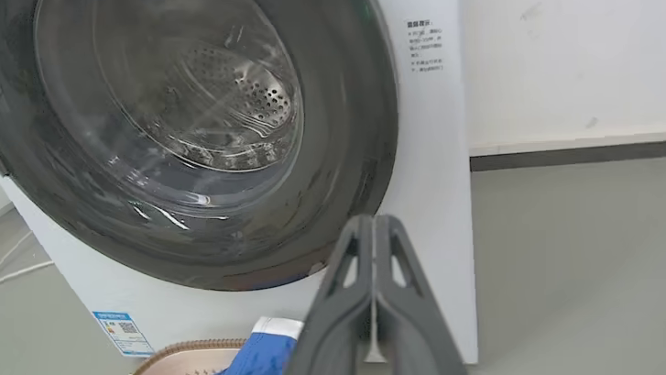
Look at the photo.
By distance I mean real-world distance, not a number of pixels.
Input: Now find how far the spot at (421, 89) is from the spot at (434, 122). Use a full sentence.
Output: The distance from the spot at (434, 122) to the spot at (421, 89) is 3.6 centimeters.
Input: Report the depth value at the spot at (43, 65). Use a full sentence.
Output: The depth of the spot at (43, 65) is 51.7 centimeters.
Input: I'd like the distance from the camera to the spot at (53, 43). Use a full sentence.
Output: The spot at (53, 43) is at a depth of 51.0 centimeters.
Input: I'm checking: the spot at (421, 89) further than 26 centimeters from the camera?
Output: Yes
